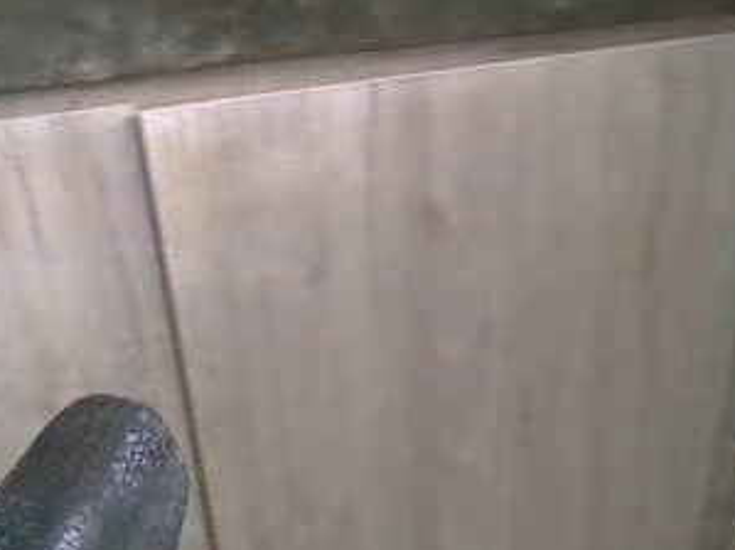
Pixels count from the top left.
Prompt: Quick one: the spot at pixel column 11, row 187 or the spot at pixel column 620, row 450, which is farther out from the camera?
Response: The spot at pixel column 620, row 450.

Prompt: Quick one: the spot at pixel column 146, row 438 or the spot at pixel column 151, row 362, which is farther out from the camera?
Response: The spot at pixel column 151, row 362.

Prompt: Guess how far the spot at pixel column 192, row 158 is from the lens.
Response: Around 64.7cm.

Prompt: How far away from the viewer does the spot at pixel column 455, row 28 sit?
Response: Around 66.0cm.

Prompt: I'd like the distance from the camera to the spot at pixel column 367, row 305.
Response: Around 73.3cm.

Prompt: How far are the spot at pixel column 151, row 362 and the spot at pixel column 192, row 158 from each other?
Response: Around 15.3cm.

